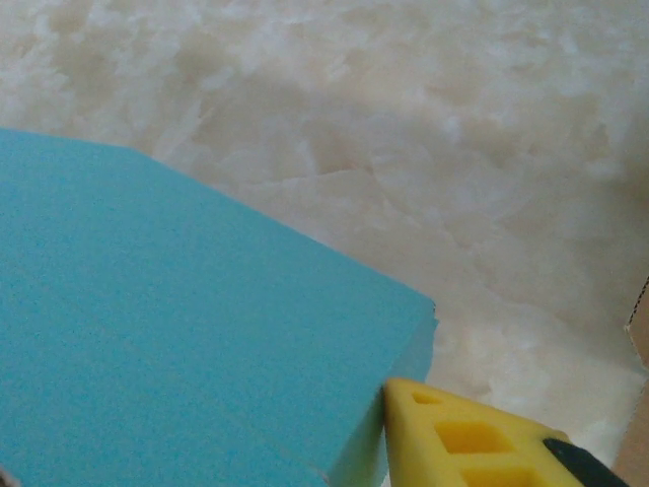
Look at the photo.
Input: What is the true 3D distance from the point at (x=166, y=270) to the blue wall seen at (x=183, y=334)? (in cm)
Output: I'd say 2.5 cm.
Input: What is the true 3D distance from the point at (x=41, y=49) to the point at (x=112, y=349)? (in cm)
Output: I'd say 34.6 cm.
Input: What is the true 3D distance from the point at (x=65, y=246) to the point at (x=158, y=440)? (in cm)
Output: I'd say 6.2 cm.
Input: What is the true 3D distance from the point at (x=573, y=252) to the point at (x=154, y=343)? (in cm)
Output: I'd say 19.7 cm.
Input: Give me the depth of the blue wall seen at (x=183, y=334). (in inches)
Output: Roughly 3.3 in.
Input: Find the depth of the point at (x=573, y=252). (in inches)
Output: That's 7.8 in.
